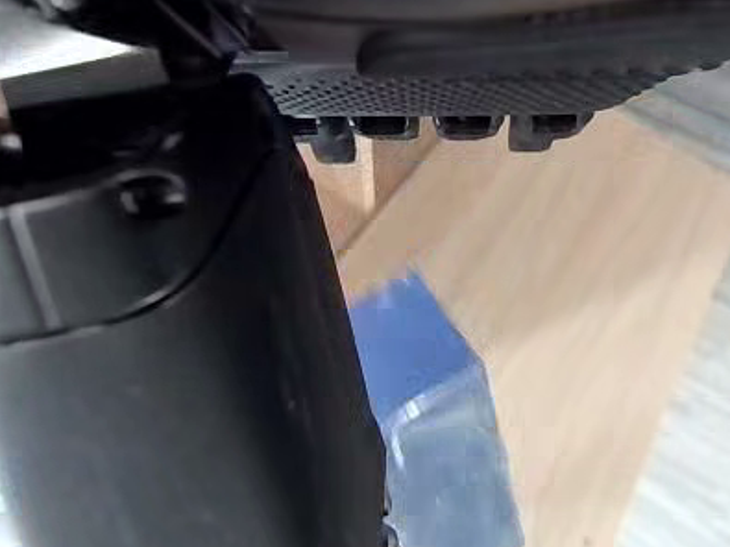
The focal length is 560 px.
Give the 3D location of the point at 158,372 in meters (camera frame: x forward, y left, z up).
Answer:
(0.053, 0.019, -0.009)

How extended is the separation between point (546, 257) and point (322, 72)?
2.292 ft

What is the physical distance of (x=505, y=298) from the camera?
2.289 feet

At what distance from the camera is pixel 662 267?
29.03 inches

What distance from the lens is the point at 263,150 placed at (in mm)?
61

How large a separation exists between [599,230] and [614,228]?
0.023 m

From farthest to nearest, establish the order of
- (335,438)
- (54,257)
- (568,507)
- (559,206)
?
(559,206) → (568,507) → (335,438) → (54,257)

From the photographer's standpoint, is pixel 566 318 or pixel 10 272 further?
pixel 566 318

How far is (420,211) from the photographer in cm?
73.5

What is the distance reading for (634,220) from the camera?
762 mm

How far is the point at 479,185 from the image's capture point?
2.489 ft

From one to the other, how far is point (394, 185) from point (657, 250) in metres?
0.370

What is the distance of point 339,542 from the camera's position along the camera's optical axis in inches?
2.70

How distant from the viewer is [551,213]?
2.473ft

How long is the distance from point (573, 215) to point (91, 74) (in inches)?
30.42

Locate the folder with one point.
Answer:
[424, 437]

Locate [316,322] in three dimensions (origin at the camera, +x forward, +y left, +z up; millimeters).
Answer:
(67, 6, -6)

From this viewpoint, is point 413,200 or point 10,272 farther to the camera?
point 413,200
